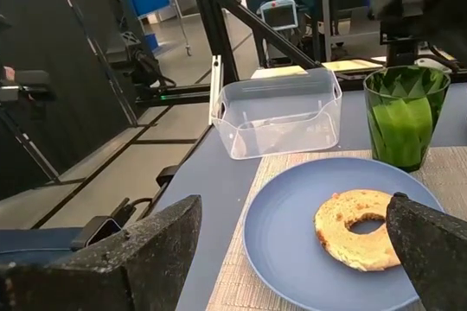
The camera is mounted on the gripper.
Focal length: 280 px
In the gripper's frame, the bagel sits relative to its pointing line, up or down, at 10.7 centimetres down.
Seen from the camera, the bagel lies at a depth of 24.4 centimetres.
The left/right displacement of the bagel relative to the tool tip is 7.6 centimetres right.
